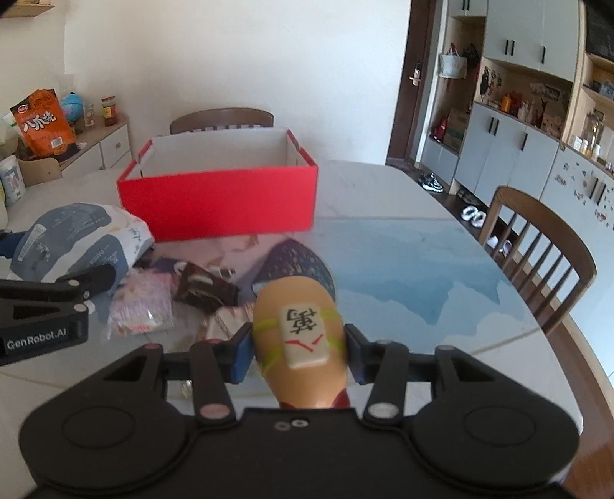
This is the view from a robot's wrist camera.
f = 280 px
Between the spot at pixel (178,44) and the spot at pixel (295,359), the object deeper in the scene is the spot at pixel (178,44).
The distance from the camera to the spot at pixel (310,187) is 39.1 centimetres.
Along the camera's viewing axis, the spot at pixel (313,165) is 37.2 centimetres out.
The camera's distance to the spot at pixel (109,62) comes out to 83.0 centimetres.
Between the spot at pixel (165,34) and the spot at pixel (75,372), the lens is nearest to the spot at pixel (75,372).
